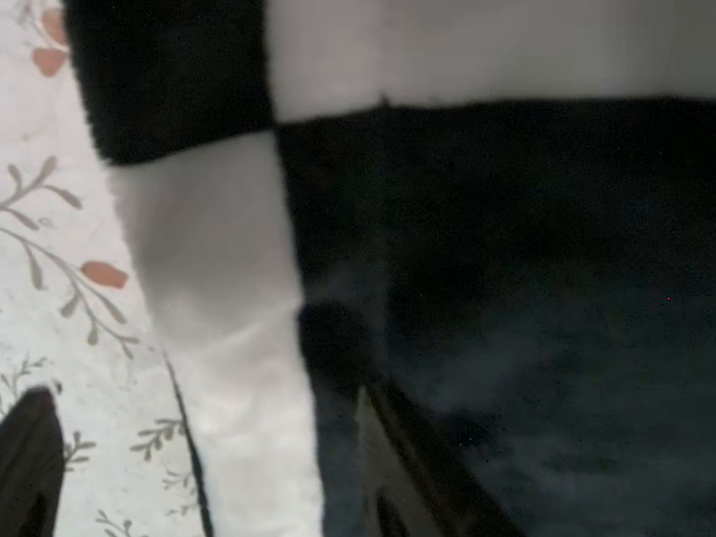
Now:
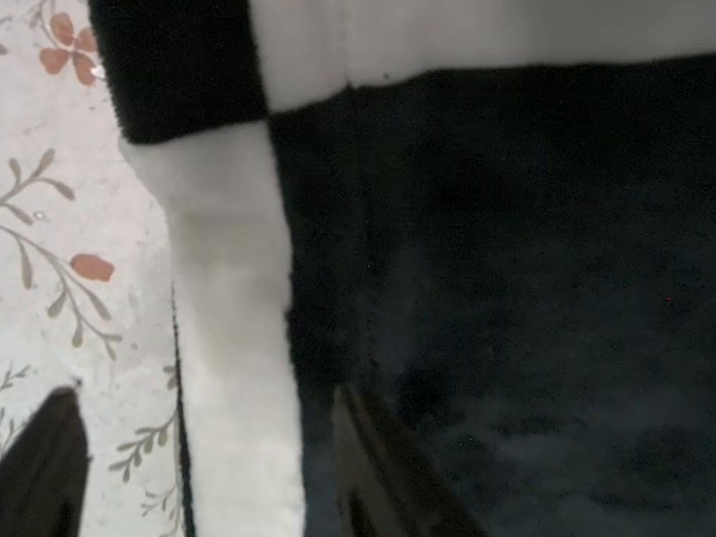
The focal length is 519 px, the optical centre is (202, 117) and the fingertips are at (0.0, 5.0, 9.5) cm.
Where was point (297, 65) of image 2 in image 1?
[319, 76]
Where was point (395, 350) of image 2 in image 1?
[435, 389]
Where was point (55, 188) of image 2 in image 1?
[59, 196]
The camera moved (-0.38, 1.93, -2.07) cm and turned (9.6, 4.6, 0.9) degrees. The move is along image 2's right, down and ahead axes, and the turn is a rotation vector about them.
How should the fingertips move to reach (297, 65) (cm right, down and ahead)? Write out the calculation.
In image 1: (319, 76)
Lens distortion: small
With the camera's turn undone = (319, 76) rotated by (-9.6, -4.6, -0.9) degrees = (276, 162)
Shift in y = 162 − 65 = 97 px
Pixels from centre = 162 − 117 = 45 px
Depth = (focal length × move down − pixels from centre × move ahead) / shift = (519 × 1.93 − 45 × (-2.07)) / 97 = (1001.67 − (-93.15)) / 97 = 1094.82 / 97 = 11.3 cm
Right of the camera = (x − centre x) × depth / focal length = (297 − 202) × 11.3 / 519 = 2.1 cm
Down from the camera = (y − centre y) × depth / focal length = (65 − 117) × 11.3 / 519 = -1.1 cm
Offset = (right, down, depth) − fingertips = (2.1, -1.1, 11.3) − (0.0, 5.0, 9.5) = (2.1, -6.1, 1.8) cm
Would the fingertips close on that exact spot? no
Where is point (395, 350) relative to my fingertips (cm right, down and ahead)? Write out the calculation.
In image 1: (435, 389)
Lens distortion: small
With the camera's turn undone = (435, 389) rotated by (-9.6, -4.6, -0.9) degrees = (414, 496)
Shift in y = 496 − 350 = 146 px
Pixels from centre = 496 − 117 = 379 px
Depth = (focal length × move down − pixels from centre × move ahead) / shift = (519 × 1.93 − 379 × (-2.07)) / 146 = (1001.67 − (-784.53)) / 146 = 1786.2 / 146 = 12.2 cm
Right of the camera ≈ 4.5 cm
Down from the camera ≈ 5.2 cm
Offset = (right, down, depth) − fingertips = (4.5, 5.2, 12.2) − (0.0, 5.0, 9.5) = (4.5, 0.2, 2.7) cm
Would the fingertips close on that exact spot? no
